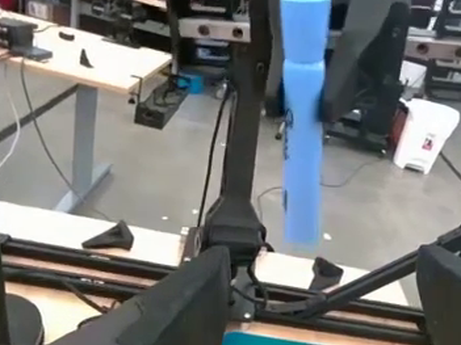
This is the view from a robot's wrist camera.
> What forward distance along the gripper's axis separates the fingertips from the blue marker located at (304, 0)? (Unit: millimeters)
The blue marker located at (304, 0) is 70 millimeters ahead.
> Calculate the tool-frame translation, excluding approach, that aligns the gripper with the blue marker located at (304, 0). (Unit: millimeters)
The alignment correction needed for the blue marker located at (304, 0) in the gripper frame is 5 millimeters to the left and 69 millimeters up.
